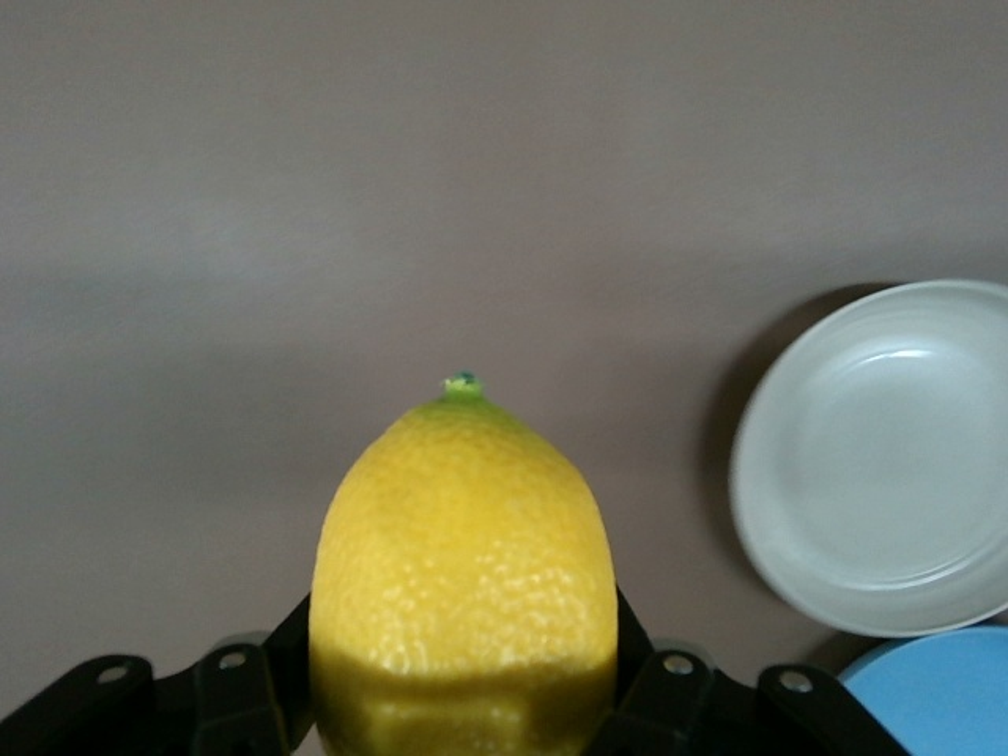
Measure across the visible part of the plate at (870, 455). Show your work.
True size ≈ 18.9 cm
Edge pixels: (869, 296), (869, 633)
Size in the image = 633 − 296 = 337 px
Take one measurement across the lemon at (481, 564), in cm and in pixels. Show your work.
True size ≈ 5.7 cm
Edge pixels: (317, 564), (611, 564)
Size in the image = 611 − 317 = 294 px
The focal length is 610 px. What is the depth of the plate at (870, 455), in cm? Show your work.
Distance from the camera = focal length × true size ÷ size in the image = 610 × 18.9 ÷ 337 = 34.2 cm
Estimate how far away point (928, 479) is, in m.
0.34
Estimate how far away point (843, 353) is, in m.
0.32
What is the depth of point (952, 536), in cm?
34.2
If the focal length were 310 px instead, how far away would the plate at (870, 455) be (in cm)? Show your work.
Distance from the camera = focal length × true size ÷ size in the image = 310 × 18.9 ÷ 337 = 17.4 cm
